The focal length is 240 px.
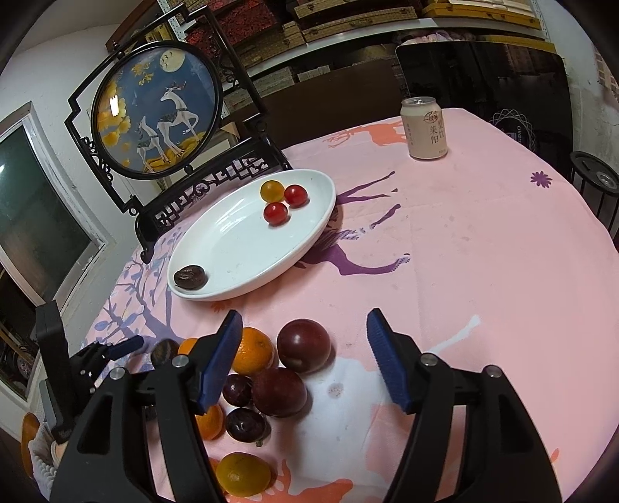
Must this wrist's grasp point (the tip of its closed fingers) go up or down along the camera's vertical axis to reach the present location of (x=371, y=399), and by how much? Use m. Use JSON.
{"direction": "down", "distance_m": 0.061}

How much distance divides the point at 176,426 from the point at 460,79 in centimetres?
255.3

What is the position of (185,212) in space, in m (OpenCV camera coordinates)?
(-0.297, -0.099, 0.526)

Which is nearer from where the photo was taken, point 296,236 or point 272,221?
point 296,236

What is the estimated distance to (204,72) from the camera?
13.24 inches

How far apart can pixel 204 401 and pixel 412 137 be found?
37.0 cm

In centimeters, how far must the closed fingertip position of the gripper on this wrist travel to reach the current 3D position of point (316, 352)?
3.7

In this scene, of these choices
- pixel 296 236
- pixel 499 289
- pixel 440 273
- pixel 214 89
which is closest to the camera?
pixel 499 289

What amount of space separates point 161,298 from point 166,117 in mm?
355

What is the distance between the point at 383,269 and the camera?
0.206 meters

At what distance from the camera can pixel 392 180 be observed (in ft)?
0.979

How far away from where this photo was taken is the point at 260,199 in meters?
0.388

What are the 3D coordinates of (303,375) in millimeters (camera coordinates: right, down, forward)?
(-2, 94, 166)

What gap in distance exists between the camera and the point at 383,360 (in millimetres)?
91

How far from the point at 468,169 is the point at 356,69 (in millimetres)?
884

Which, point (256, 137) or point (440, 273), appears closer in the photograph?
point (440, 273)

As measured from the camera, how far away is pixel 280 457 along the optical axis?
12.1 centimetres

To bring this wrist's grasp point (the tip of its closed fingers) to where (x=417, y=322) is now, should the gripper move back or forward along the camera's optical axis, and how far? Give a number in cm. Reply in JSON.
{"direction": "forward", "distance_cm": 2.8}

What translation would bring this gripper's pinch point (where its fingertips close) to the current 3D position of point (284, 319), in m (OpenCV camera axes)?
(-0.021, 0.024, 0.082)

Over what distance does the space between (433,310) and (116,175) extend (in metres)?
1.619

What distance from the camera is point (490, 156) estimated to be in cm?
24.9

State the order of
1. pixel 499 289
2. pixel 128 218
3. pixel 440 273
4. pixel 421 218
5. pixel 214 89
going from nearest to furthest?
pixel 499 289
pixel 440 273
pixel 421 218
pixel 214 89
pixel 128 218

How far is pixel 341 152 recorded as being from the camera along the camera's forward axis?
1.420 ft

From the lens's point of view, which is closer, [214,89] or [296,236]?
[296,236]

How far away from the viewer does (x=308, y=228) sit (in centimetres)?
28.4

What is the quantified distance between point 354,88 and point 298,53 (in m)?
0.311

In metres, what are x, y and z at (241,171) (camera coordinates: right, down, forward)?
(-0.141, -0.176, 0.480)
